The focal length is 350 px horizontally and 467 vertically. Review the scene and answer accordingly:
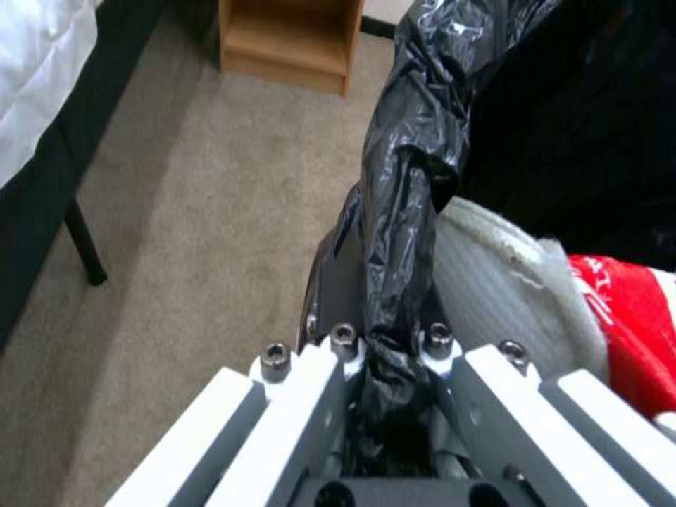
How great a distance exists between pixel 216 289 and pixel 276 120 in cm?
44.6

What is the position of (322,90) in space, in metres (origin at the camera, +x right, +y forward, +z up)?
(-0.035, 1.087, 0.386)

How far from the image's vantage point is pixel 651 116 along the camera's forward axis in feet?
0.52

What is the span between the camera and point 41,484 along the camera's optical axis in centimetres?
46.6

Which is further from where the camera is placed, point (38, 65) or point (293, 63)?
point (293, 63)

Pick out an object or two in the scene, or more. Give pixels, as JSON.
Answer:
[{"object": "white slipper", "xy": [493, 282]}]

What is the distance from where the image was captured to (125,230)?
0.68m

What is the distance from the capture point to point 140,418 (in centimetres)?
53.1

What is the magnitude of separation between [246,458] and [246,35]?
1.12 meters

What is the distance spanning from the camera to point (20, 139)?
0.960 ft

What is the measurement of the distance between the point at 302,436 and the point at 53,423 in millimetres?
612

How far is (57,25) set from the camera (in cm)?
32.1

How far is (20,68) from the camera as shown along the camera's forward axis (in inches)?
11.10

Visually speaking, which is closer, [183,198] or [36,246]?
[36,246]

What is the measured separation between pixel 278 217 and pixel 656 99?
695 mm

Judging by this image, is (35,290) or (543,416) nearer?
(543,416)

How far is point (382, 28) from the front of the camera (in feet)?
4.39

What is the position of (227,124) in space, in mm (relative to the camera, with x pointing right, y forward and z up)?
(-280, 909, 255)
